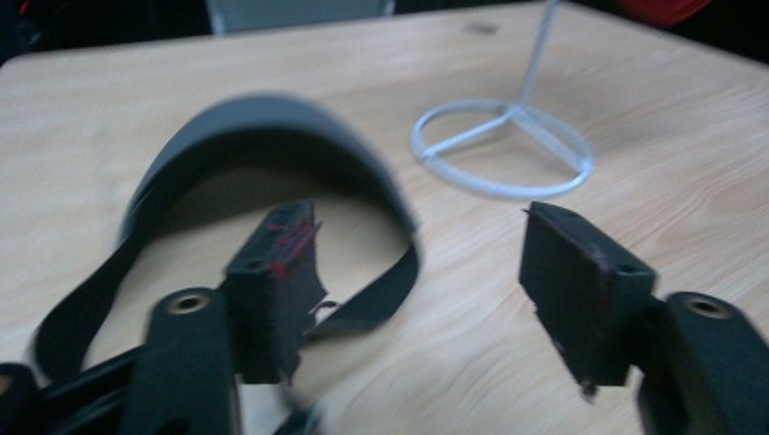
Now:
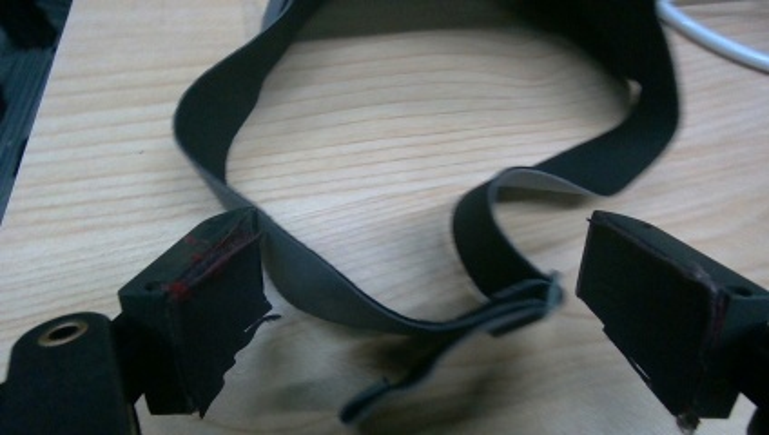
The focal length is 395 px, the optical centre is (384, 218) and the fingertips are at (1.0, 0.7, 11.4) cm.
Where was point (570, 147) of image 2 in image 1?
[369, 283]
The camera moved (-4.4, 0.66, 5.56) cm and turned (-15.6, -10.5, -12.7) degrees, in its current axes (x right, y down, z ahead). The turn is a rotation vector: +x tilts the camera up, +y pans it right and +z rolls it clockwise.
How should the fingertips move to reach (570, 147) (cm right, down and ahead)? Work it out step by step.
Match in image 1: (369, 283)
Lens distortion: small
Corrected for the turn = (369, 283) rotated by (15.6, 10.5, 12.7) degrees = (439, 179)
Shift in x = 439 - 570 = -131 px
Pixels from centre = 439 - 384 = 55 px
Depth = (focal length × move right - pixels from centre × move ahead) / shift = (395 × (-4.4) - 55 × 5.56) / (-131) = (-1738 - 305.8) / (-131) = -2043.8 / (-131) = 15.6 cm
Right of the camera = (x - centre x) × depth / focal length = (570 - 384) × 15.6 / 395 = 7.3 cm
Down from the camera = (y - centre y) × depth / focal length = (147 - 218) × 15.6 / 395 = -2.8 cm
Offset = (right, down, depth) - fingertips = (7.3, -2.8, 15.6) - (1.0, 0.7, 11.4) = (6.3, -3.5, 4.2) cm
Would the fingertips close on that exact spot? no
